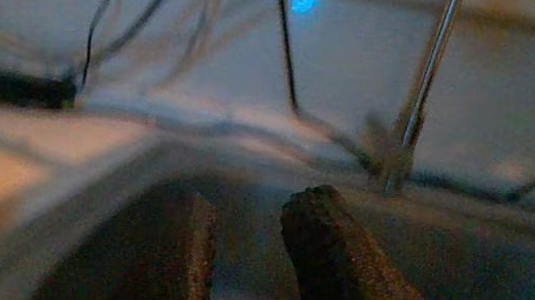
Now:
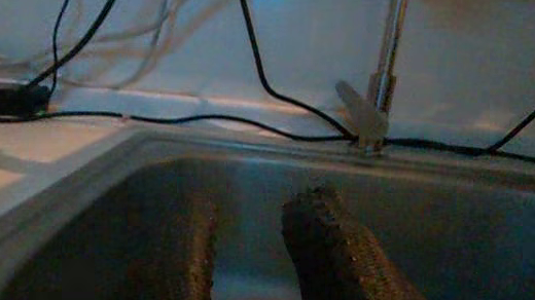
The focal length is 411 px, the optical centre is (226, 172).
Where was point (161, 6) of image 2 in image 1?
[199, 14]
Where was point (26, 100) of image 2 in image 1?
[54, 92]
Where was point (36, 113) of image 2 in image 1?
[64, 106]
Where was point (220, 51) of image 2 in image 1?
[252, 67]
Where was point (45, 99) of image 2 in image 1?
[74, 93]
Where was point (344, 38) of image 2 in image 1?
[377, 69]
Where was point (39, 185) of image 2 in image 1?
[64, 188]
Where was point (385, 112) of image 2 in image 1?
[411, 147]
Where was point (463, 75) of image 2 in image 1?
[493, 120]
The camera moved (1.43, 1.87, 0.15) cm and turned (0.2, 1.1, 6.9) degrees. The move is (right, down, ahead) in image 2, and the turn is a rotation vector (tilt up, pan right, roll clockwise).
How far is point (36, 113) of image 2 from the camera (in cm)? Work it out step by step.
Match in image 1: (64, 106)
Lens distortion: small
With the camera's turn undone = (64, 106) rotated by (-0.2, -1.1, -6.9) degrees = (48, 128)
Shift in y = 128 - 113 = 15 px
Pixels from centre = 128 - 172 = -44 px
Depth = (focal length * move down - pixels from centre * move ahead) / shift = (411 * 1.87 - (-44) * 0.15) / 15 = (768.57 - (-6.6)) / 15 = 775.17 / 15 = 51.7 cm
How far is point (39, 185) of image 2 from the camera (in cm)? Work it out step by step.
Match in image 1: (64, 188)
Lens distortion: small
With the camera's turn undone = (64, 188) rotated by (-0.2, -1.1, -6.9) degrees = (58, 210)
Shift in y = 210 - 185 = 25 px
Pixels from centre = 210 - 172 = 38 px
Depth = (focal length * move down - pixels from centre * move ahead) / shift = (411 * 1.87 - 38 * 0.15) / 25 = (768.57 - 5.7) / 25 = 762.87 / 25 = 30.5 cm
